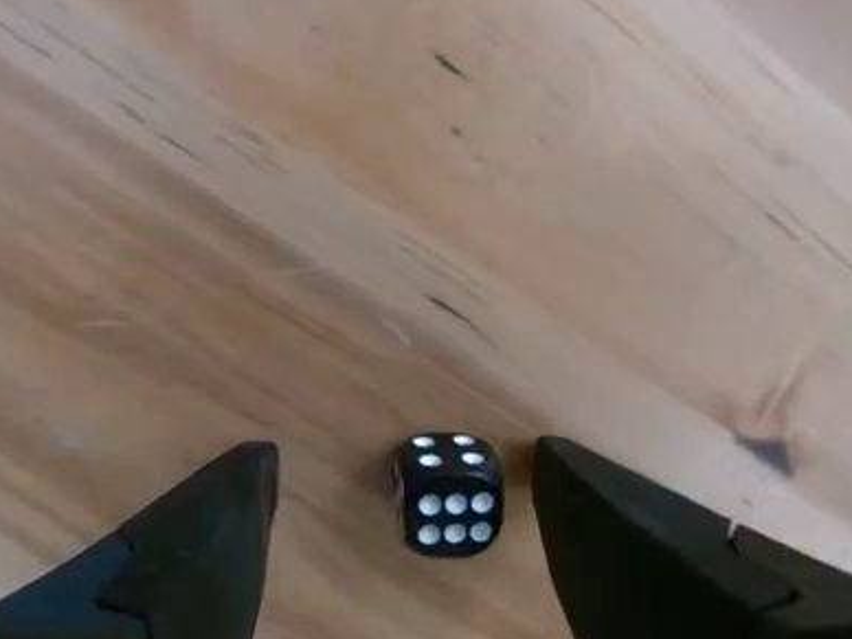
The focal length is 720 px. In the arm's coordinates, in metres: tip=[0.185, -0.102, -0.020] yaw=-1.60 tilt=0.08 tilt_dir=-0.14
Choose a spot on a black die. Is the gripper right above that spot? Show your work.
Black die: pixel (446, 492)
Spot straight below the gripper: (412, 461)
Gap right in the picture ≈ 0.004 m
Gap up in the picture ≈ -0.002 m
Picture right, in the arm's axes = (cos(yaw), sin(yaw)) = (cos(-1.60), sin(-1.60)) = (-0.029, -1.000)
Picture up, in the arm's axes = (-sin(yaw), cos(yaw)) = (1.000, -0.029)
Move = gap right * picture right + gap up * picture up = 0.004 * (-0.029, -1.000) + (-0.002) * (1.000, -0.029) = (-0.002, -0.004) m
Target = tip + move = (0.185, -0.102) + (-0.002, -0.004) = (0.183, -0.106) m
Distance to move = sqrt((-0.002)^2 + (-0.004)^2) = 0.004 m
Lined up (within 0.02 m)? 0.004 < 0.02, so yes
